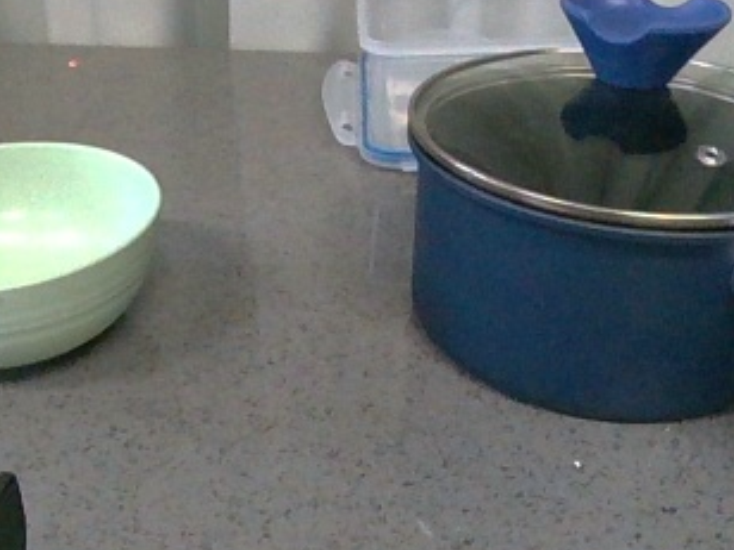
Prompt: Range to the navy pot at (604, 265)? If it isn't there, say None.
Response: 30.8 cm

